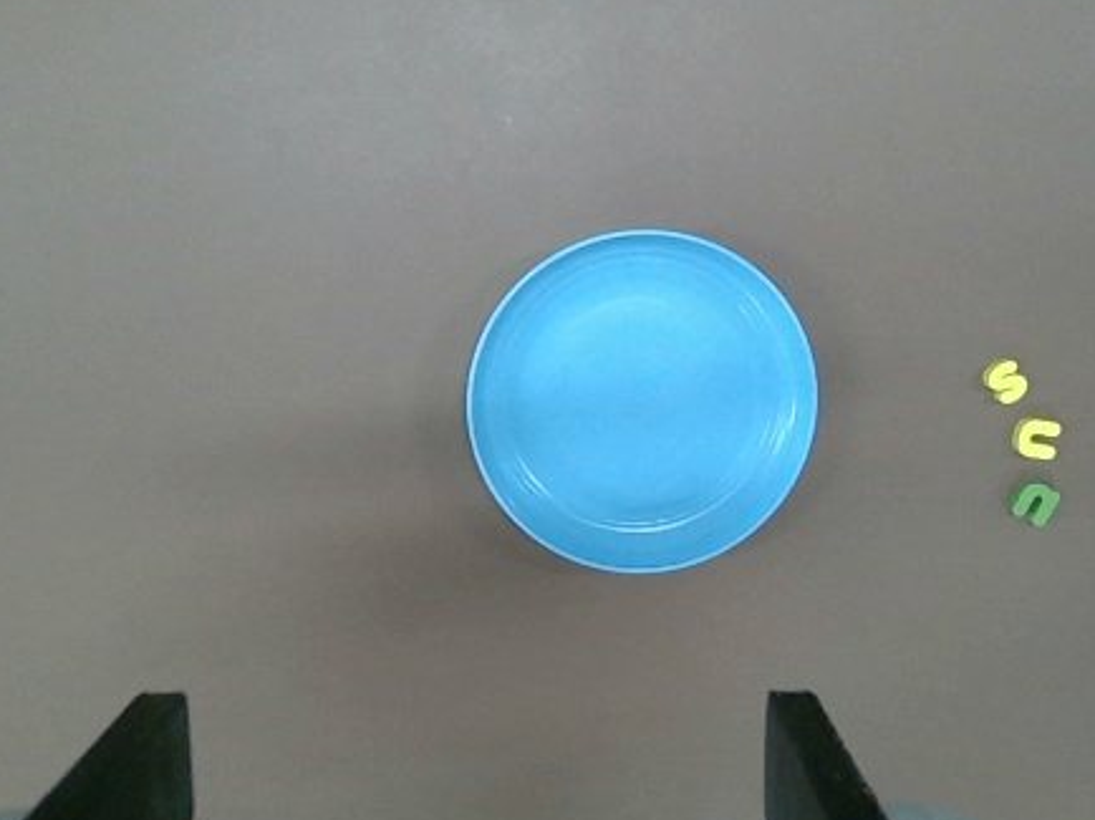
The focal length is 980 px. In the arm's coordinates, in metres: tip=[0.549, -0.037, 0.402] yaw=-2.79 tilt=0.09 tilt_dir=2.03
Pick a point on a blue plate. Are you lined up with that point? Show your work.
Blue plate: pixel (644, 369)
Going straight down, the gripper lands at: (518, 331)
Gap right in the picture ~ 0.072 m
Gap up in the picture ~ -0.024 m
Picture right, in the arm's axes = (cos(yaw), sin(yaw)) = (cos(-2.79), sin(-2.79)) = (-0.939, -0.344)
Picture up, in the arm's axes = (-sin(yaw), cos(yaw)) = (0.344, -0.939)
Move = gap right * picture right + gap up * picture up = 0.072 * (-0.939, -0.344) + (-0.024) * (0.344, -0.939) = (-0.076, -0.002) m
Target = tip + move = (0.549, -0.037) + (-0.076, -0.002) = (0.473, -0.039) m
Length of the move = sqrt((-0.076)**2 + (-0.002)**2) = 0.076 m
Lined up (within 0.02 m)? 0.076 >= 0.02, so no
